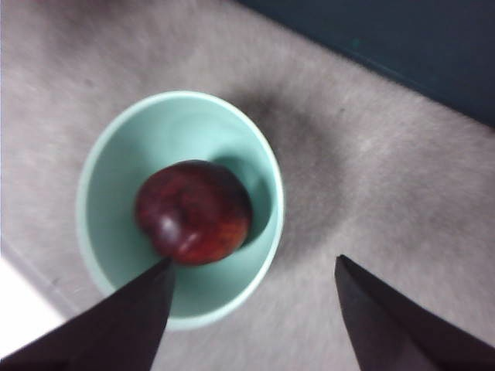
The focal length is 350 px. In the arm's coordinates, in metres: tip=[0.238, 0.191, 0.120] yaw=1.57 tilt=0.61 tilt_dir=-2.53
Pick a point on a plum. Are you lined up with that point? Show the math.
Plum: at (194, 211)
Where the gripper would land if lowered vertically: (312, 251)
Offset right in the image ≈ -0.048 m
Offset up in the image ≈ 0.022 m
Image right, in the arm's axes = (cos(yaw), sin(yaw)) = (cos(1.57), sin(1.57)) = (0.001, 1.000)
Image up, in the arm's axes = (-sin(yaw), cos(yaw)) = (-1.000, 0.001)
Move = offset right × image right + offset up × image up = -0.048 × (0.001, 1.000) + 0.022 × (-1.000, 0.001) = (-0.022, -0.048) m
New position = tip + move = (0.238, 0.191) + (-0.022, -0.048) = (0.216, 0.143) m
Distance to move = √((-0.022)² + (-0.048)²) = 0.053 m
Lined up (within 0.02 m)? 0.053 ≥ 0.02, so no
